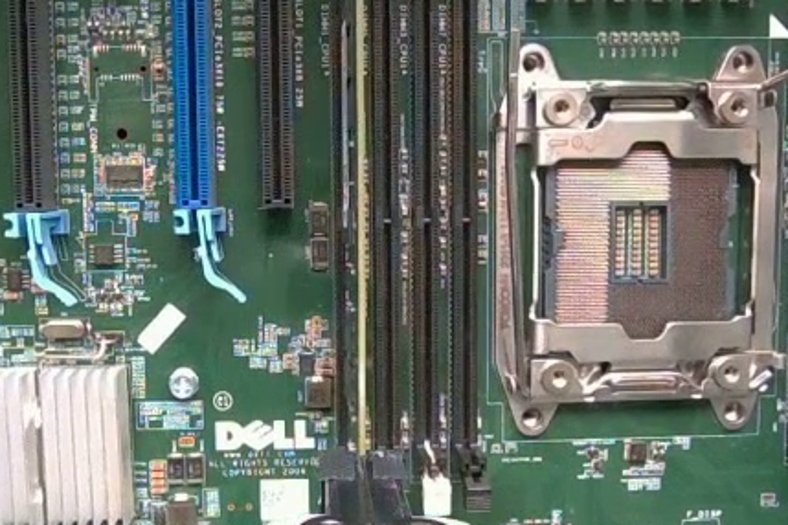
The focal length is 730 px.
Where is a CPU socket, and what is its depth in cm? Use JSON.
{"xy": [638, 188], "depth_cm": 19.0}
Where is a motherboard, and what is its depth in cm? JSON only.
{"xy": [327, 125], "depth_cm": 19.0}
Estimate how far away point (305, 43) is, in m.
0.188
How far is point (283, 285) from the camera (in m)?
0.192
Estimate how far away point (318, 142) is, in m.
0.190
